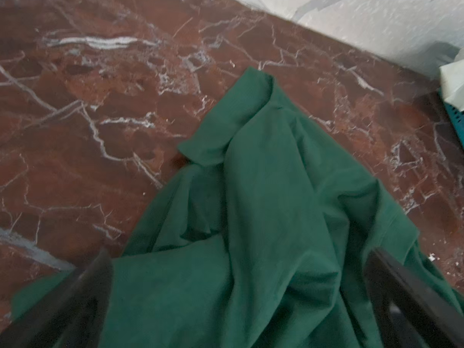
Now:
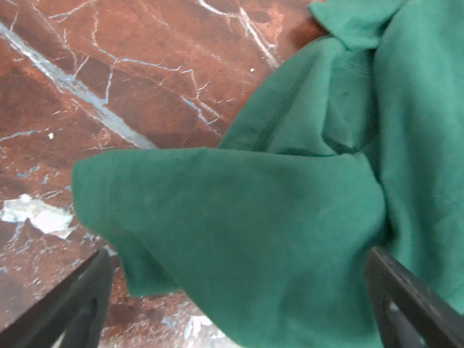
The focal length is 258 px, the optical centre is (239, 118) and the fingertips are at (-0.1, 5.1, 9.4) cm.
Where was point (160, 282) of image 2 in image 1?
out of view
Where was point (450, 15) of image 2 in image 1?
[265, 133]
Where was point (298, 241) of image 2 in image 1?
[176, 306]
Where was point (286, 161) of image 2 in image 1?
[160, 255]
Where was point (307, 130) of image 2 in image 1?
[173, 232]
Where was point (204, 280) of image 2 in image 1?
out of view
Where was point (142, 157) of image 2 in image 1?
[66, 277]
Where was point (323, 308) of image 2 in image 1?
[193, 346]
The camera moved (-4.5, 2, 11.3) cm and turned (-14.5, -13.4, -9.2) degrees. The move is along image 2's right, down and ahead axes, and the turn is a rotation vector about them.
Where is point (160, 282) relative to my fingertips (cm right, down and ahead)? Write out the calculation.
Same point in image 1: out of view, so can't triangulate
Depth by eye ≈ 12.1 cm
Right of the camera ≈ -3.7 cm
Down from the camera ≈ 7.2 cm
From the fingertips = (right, down, depth) − fingertips = (-3.7, 7.2, 12.1) − (-0.1, 5.1, 9.4) = (-3.6, 2.1, 2.7) cm
Between the fingers? no
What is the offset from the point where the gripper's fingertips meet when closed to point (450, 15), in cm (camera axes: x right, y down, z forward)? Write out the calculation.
Same point in image 1: (265, 133)
Lens distortion: small
With the camera's turn undone = (265, 133) rotated by (14.5, 13.4, 9.2) degrees = (332, 75)
Disparity in x = 332 − 450 = -118 px
Pixels from centre = 332 − 239 = 93 px
Depth = (focal length × move right − pixels from centre × move ahead) ÷ disparity = (258 × (-4.5) − 93 × 11.3) ÷ (-118) = (-1161 − 1050.9) ÷ (-118) = -2211.9 ÷ (-118) = 18.7 cm
Right of the camera ≈ 15.3 cm
Down from the camera ≈ -7.0 cm
From the fingertips = (right, down, depth) − fingertips = (15.3, -7.0, 18.7) − (-0.1, 5.1, 9.4) = (15.4, -12.1, 9.3) cm
Between the fingers? no
